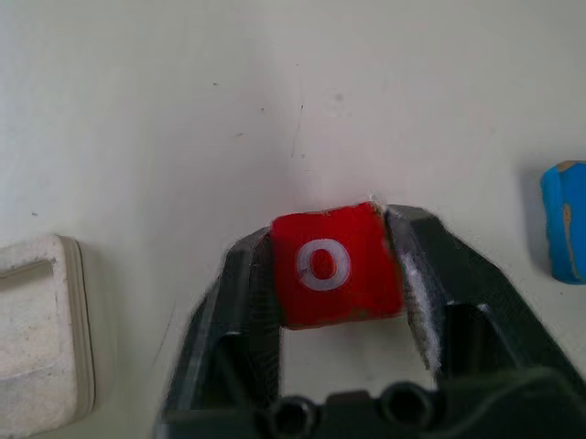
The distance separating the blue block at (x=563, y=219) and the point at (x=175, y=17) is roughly 14.8 centimetres.
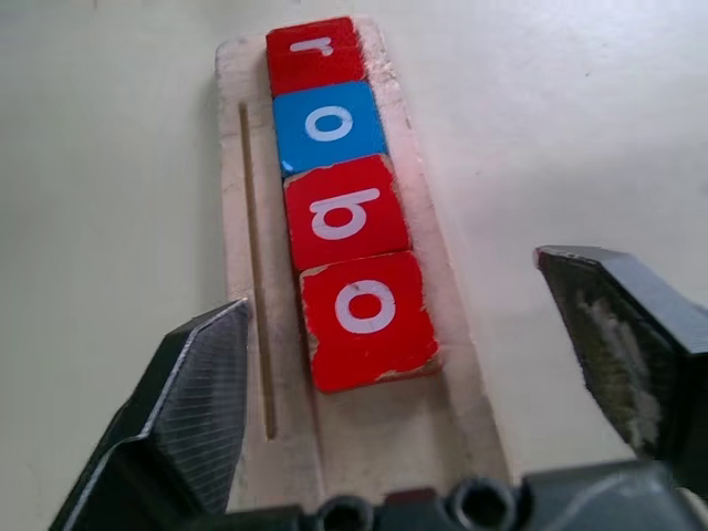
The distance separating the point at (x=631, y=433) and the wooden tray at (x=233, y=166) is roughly 11.7 centimetres.
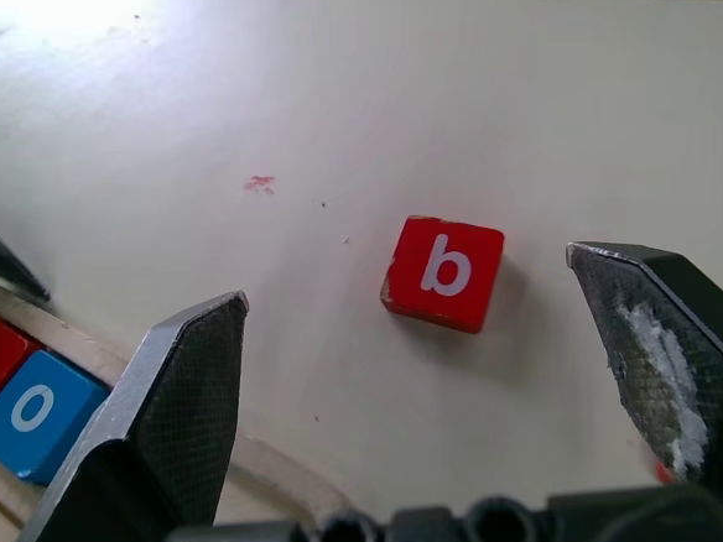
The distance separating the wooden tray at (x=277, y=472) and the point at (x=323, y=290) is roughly 5.7 centimetres.
